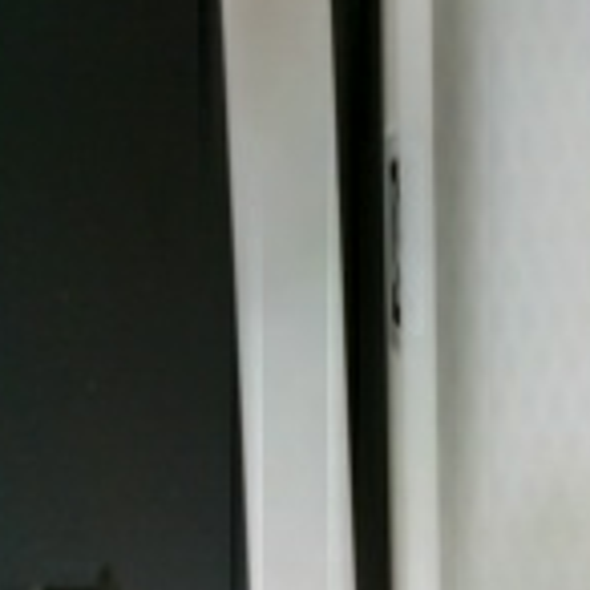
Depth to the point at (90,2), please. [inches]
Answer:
6.0
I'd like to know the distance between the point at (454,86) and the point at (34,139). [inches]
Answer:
3.9
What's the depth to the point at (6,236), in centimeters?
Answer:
15.3
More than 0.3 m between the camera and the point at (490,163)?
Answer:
No
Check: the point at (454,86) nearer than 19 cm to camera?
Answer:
Yes
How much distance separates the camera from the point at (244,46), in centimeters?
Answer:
12.4
